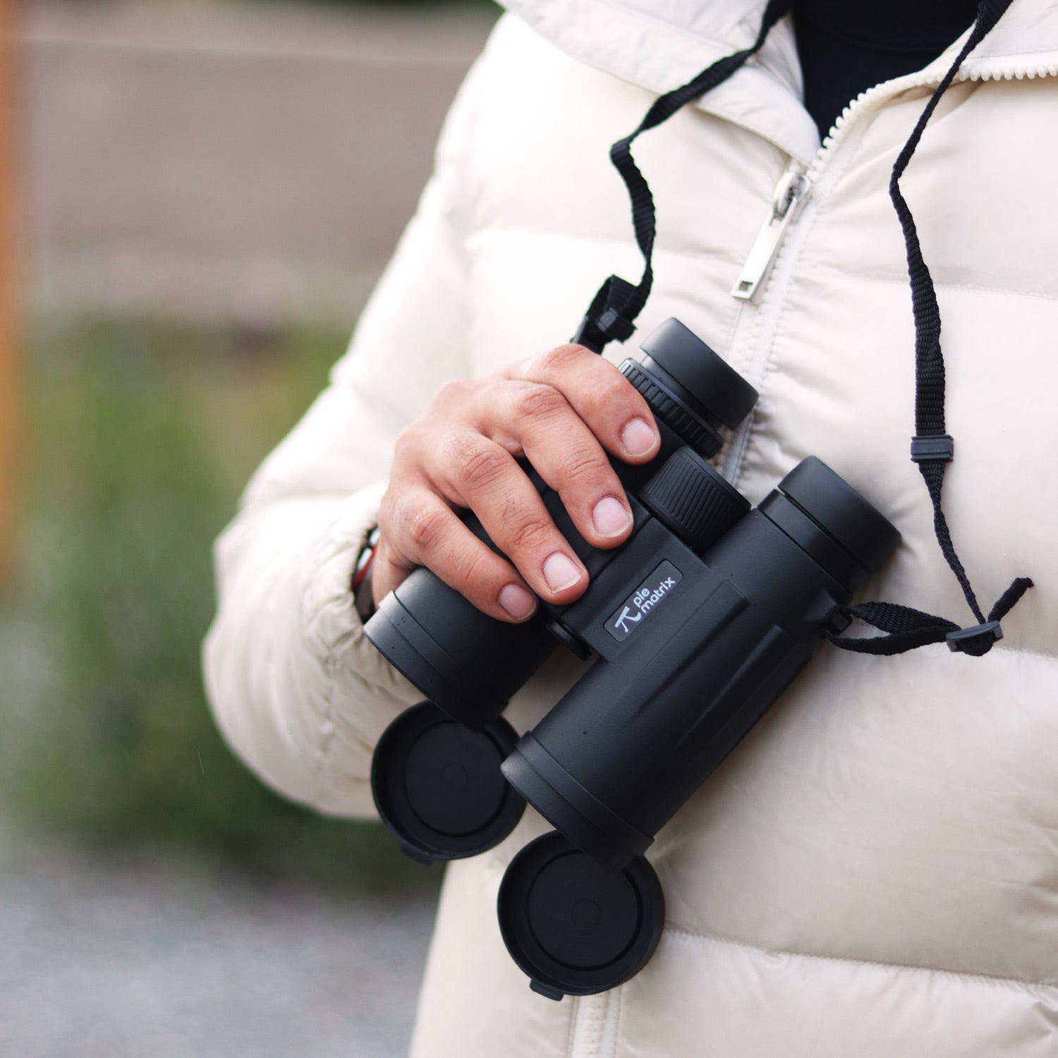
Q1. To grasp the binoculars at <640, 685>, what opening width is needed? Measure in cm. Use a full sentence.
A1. The span of the binoculars at <640, 685> from edge to edge is 10.7 centimeters.

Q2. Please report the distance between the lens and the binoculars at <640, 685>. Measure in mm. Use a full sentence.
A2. From the lens, the binoculars at <640, 685> is about 506 millimeters away.

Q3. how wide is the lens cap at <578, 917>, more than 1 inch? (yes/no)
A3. yes

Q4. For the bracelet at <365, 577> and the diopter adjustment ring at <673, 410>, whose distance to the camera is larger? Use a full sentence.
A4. Comparing the diopter adjustment ring at <673, 410> and the bracelet at <365, 577>, the more distant object is the bracelet.

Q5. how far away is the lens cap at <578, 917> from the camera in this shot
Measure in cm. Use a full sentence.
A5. From where the picture was taken, the lens cap at <578, 917> is about 54.6 centimeters away.

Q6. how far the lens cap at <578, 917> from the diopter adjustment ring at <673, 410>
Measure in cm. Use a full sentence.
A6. Going straight from the lens cap at <578, 917> to the diopter adjustment ring at <673, 410> covers 16.3 centimeters.

